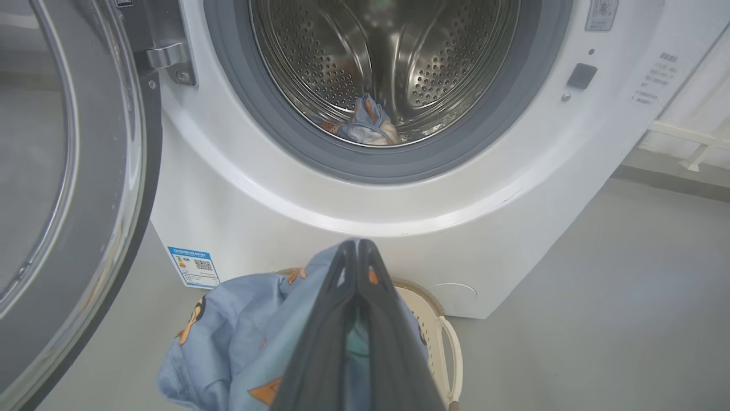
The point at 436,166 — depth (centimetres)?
36.6 centimetres
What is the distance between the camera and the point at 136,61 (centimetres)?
21.0 centimetres
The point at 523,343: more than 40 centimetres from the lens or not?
yes
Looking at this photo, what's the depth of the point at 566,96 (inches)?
11.6 inches
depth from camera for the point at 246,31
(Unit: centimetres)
28.7 centimetres
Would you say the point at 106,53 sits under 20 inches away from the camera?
yes
